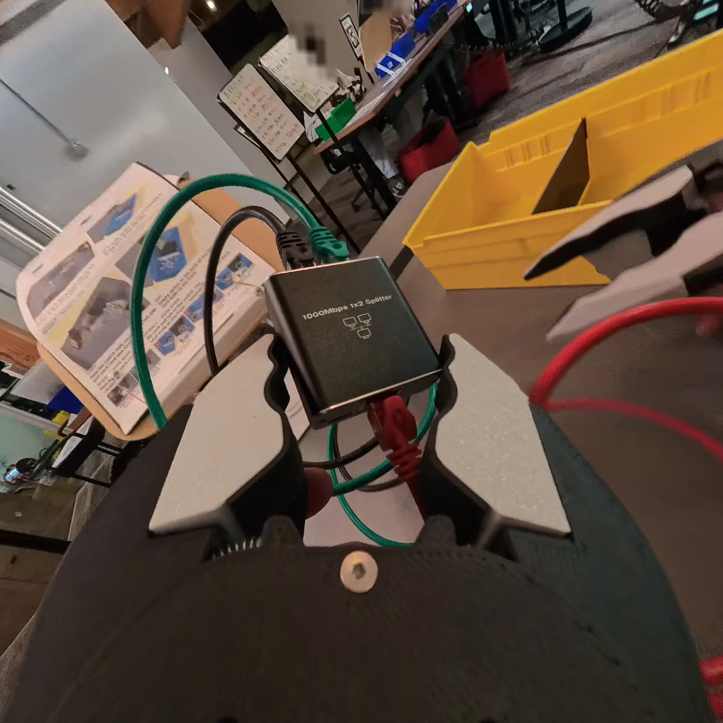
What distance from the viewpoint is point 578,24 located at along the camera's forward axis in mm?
2439

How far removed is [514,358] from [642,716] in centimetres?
31.6

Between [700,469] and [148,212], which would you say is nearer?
[700,469]

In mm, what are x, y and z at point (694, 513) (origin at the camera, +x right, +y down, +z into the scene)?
(205, 93, 187)

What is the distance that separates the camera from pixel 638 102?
1.041 ft

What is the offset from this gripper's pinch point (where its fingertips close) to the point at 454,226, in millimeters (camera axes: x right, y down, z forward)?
(134, -184, 295)

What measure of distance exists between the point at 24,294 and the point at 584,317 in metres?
0.710

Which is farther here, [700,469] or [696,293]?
[700,469]

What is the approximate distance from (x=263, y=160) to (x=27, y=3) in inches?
94.77

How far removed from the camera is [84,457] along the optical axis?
153.4 cm

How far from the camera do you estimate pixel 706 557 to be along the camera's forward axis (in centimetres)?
17.5

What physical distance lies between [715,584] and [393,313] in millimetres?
237

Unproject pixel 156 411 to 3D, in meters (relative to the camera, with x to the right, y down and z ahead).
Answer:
(-0.117, 0.029, 0.173)

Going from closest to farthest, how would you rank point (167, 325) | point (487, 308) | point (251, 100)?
point (487, 308), point (167, 325), point (251, 100)

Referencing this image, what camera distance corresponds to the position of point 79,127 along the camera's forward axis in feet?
10.479

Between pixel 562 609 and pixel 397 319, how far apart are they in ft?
0.295

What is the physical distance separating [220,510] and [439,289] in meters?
0.452

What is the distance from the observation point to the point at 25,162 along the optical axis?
118.50 inches

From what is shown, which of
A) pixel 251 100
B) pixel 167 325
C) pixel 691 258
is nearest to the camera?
pixel 691 258

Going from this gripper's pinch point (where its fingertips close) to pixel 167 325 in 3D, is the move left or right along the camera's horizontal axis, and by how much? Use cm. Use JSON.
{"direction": "left", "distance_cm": 26.1}

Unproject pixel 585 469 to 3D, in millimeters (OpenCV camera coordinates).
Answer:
(51, 25, 69)

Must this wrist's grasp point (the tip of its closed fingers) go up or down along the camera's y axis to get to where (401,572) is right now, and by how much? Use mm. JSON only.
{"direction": "down", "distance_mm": 45}

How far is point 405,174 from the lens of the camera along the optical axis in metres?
2.633

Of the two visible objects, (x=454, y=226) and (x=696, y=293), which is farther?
(x=454, y=226)

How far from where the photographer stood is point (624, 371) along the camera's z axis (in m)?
0.254

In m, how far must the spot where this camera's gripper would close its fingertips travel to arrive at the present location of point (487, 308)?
0.293

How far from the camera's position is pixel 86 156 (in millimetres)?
3256
